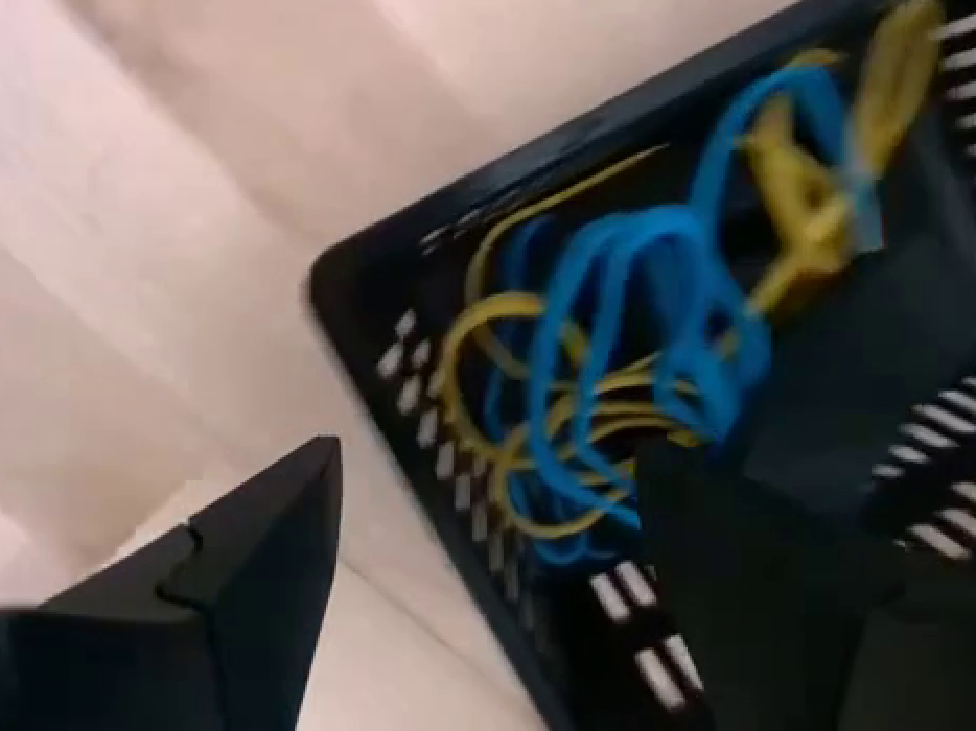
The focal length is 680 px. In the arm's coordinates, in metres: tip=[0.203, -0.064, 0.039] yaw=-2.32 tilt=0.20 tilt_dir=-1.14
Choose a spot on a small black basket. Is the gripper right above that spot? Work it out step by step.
Small black basket: at (972, 483)
Spot straight below the gripper: (473, 414)
Offset right in the image ≈ 0.105 m
Offset up in the image ≈ -0.014 m
Image right, in the arm's axes = (cos(yaw), sin(yaw)) = (cos(-2.32), sin(-2.32)) = (-0.681, -0.732)
Image up, in the arm's axes = (-sin(yaw), cos(yaw)) = (0.732, -0.681)
Move = offset right · image right + offset up · image up = 0.105 · (-0.681, -0.732) + (-0.014) · (0.732, -0.681) = (-0.082, -0.067) m
Goal = tip + move = (0.203, -0.064) + (-0.082, -0.067) = (0.121, -0.131) m
Length of the move = √((-0.082)² + (-0.067)²) = 0.106 m
Lined up (within 0.02 m)? 0.106 ≥ 0.02, so no
